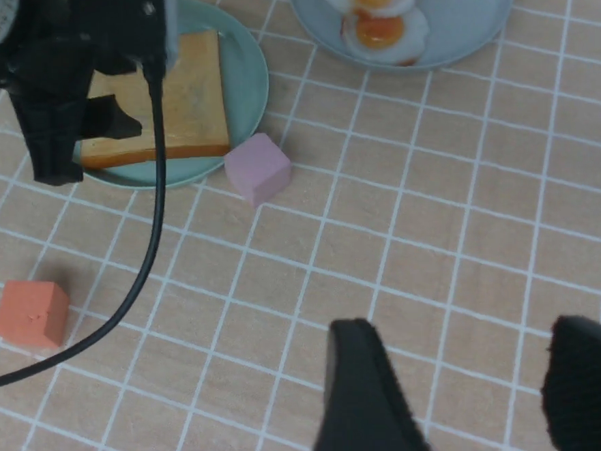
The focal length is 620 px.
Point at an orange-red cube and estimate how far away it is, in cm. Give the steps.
Pixel: (31, 315)
Edge pixels: (28, 347), (35, 280)
Span in the image = √((35 - 28)² + (347 - 280)²) = 67 px
Actual span ≈ 4.6 cm
Depth = focal length · actual span / span in the image = 620 · 4.6 / 67 = 42.6 cm
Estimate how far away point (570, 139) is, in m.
0.471
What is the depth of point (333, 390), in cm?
9.3
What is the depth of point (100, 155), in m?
0.476
